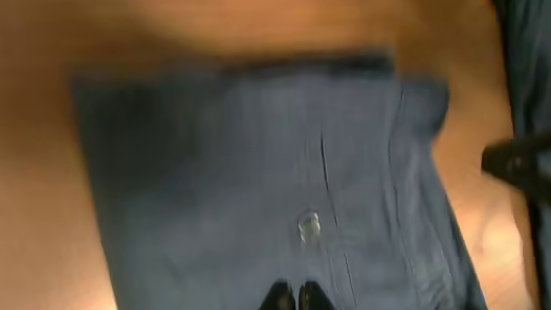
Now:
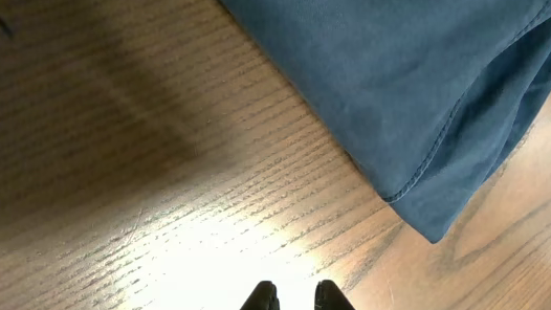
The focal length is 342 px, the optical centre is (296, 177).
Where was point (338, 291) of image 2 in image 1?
on the gripper
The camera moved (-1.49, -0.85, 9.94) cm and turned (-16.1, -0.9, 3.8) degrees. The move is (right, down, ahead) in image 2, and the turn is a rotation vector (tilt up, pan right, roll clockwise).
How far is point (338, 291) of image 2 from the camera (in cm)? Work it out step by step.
In image 1: it moves with the camera, so can't triangulate
Estimated depth ≈ 8.4 cm
